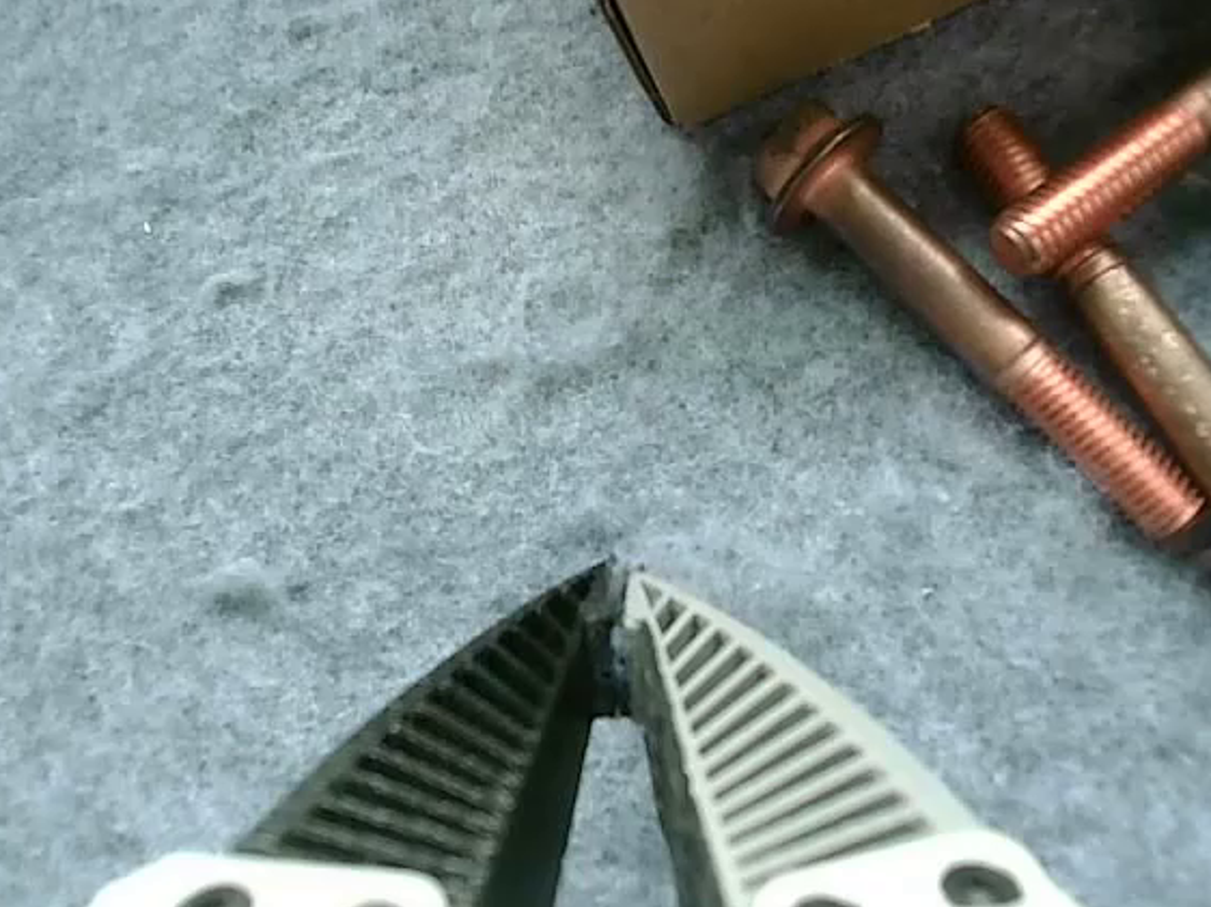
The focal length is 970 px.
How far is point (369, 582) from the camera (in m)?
0.154
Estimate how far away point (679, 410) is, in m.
0.146
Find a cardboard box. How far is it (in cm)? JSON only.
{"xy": [720, 16], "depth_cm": 12.3}
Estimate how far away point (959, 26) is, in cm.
14.5
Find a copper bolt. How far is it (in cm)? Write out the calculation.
Location: (813, 164)
Endpoints: (784, 126), (1098, 486)
Size in pixels = √((1098 − 784)² + (486 − 126)²) = 478 px
Actual size ≈ 6.5 cm
Distance = focal length × actual size ÷ size in pixels = 970 × 6.5 ÷ 478 = 13.2 cm
